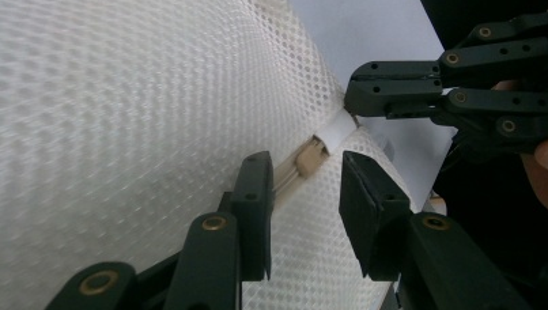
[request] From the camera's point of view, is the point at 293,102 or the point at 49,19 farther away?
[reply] The point at 293,102
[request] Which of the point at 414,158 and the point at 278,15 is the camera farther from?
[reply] The point at 414,158
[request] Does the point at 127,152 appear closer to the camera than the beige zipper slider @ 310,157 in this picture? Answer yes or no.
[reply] Yes
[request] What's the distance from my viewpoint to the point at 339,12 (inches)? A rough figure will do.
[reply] ~8 inches
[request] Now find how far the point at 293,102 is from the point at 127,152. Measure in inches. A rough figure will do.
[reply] ~3 inches
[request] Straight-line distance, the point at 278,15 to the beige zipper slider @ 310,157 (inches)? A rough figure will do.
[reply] ~3 inches
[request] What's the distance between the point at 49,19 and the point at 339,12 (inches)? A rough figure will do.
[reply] ~6 inches
